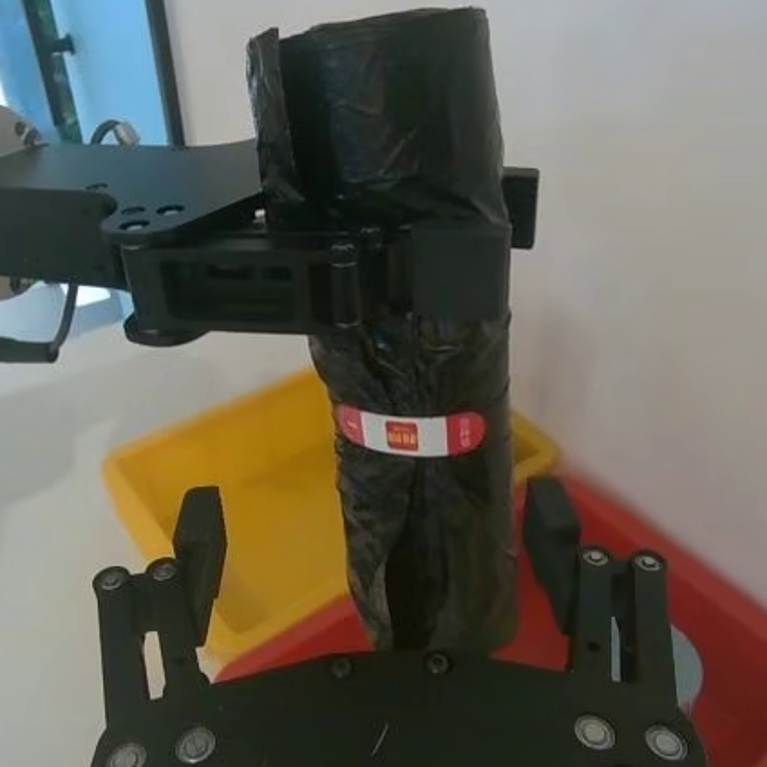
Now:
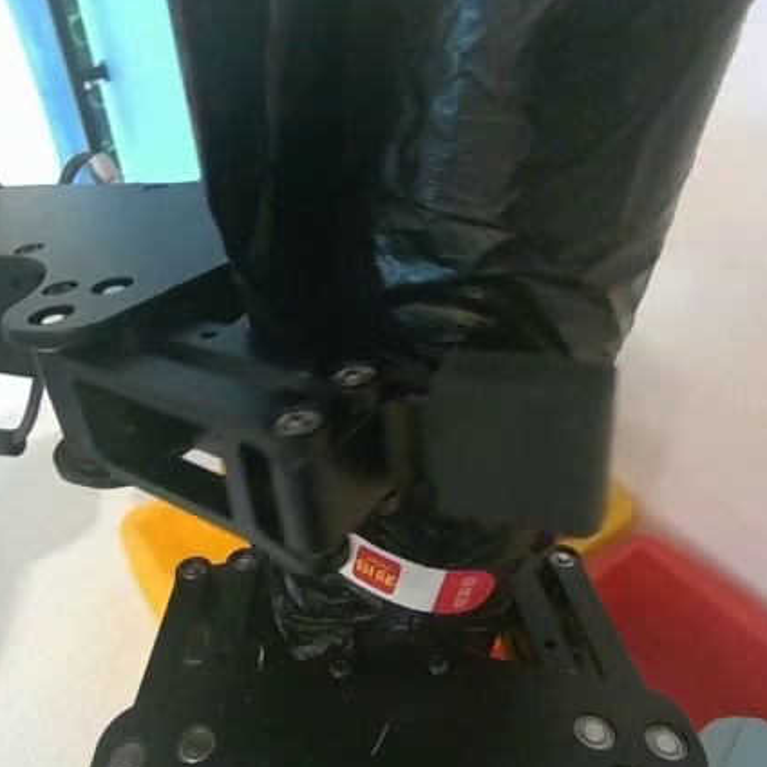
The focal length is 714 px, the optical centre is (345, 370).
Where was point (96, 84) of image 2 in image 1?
[60, 56]
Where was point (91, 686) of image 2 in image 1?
[74, 609]
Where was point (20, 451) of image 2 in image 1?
[55, 359]
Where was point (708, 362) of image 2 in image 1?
[618, 324]
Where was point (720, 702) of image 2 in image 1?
hidden
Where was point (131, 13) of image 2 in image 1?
out of view
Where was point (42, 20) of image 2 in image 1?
out of view
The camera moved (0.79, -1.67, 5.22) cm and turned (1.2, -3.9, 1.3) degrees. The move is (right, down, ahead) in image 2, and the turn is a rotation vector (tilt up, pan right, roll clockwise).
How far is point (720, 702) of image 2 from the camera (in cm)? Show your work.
In image 1: hidden, so can't triangulate
Depth ≈ 34.9 cm
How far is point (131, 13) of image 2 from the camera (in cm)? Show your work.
In image 1: out of view, so can't triangulate
Depth ≈ 104.3 cm
